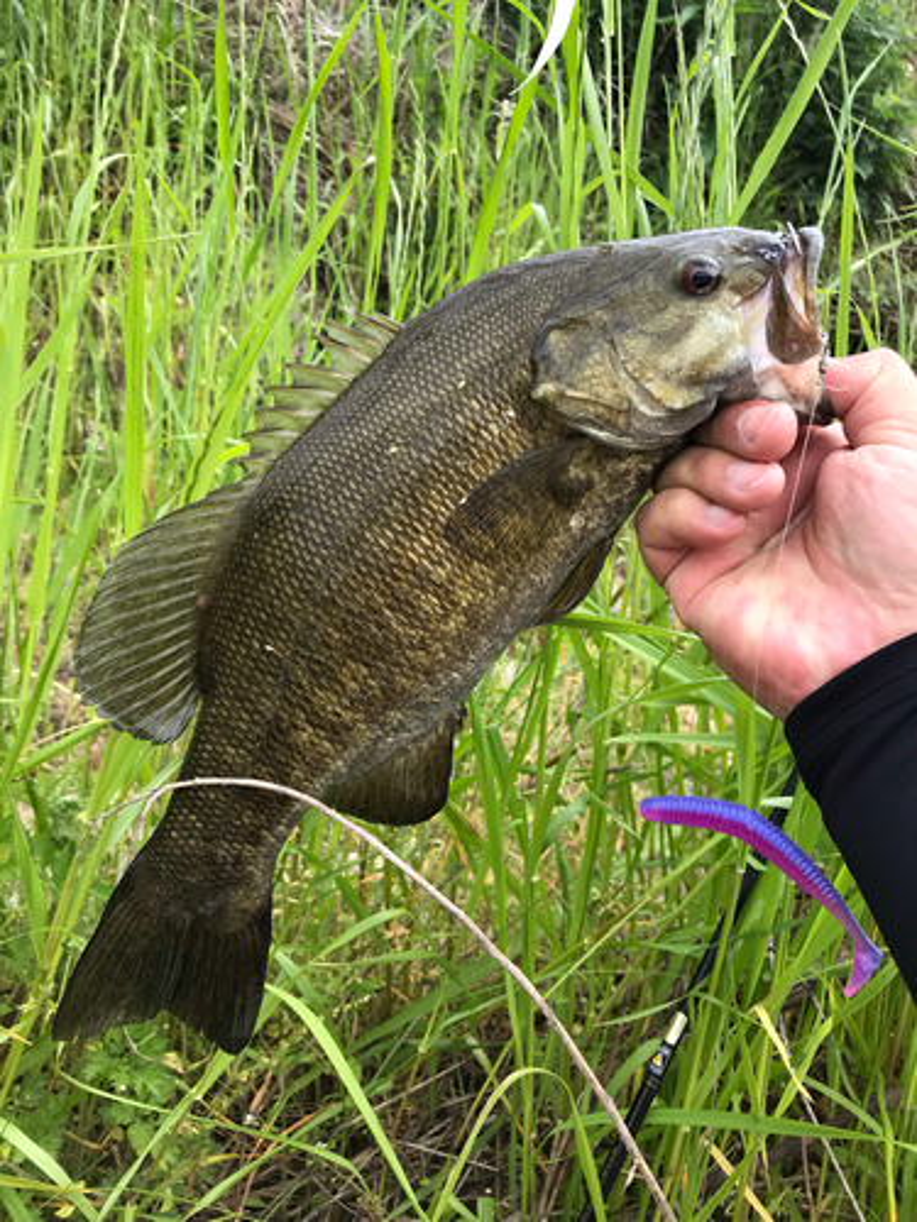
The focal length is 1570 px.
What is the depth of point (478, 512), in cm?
58.7
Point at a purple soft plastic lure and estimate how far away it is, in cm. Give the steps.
Location: (778, 856)
Edge pixels: (649, 797), (881, 954)
Size in the image = sqrt((881 - 649)**2 + (954 - 797)**2) = 280 px
Physical size ~ 9.8 cm
Depth = focal length * physical size / size in the image = 1570 * 9.8 / 280 = 55.0 cm
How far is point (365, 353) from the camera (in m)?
0.621
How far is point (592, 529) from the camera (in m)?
0.597
